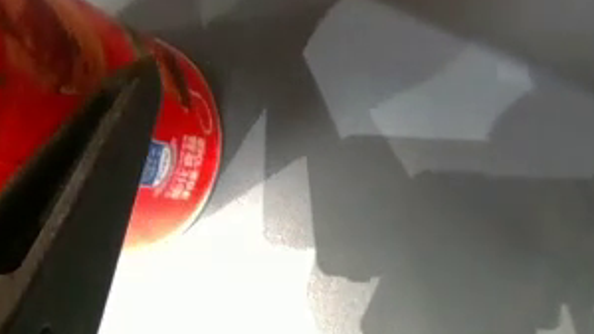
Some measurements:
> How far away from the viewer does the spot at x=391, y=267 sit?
That's 18.4 centimeters.
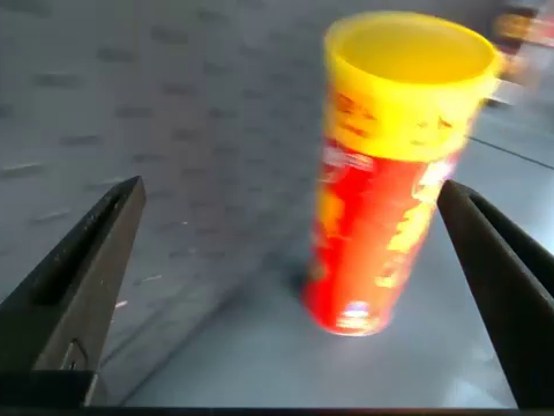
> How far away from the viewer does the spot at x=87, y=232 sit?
That's 9.4 centimeters.
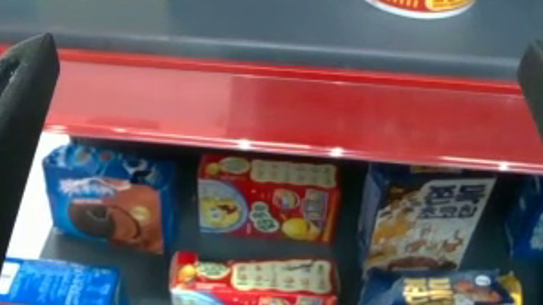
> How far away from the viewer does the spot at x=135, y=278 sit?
That's 55.0 centimeters.
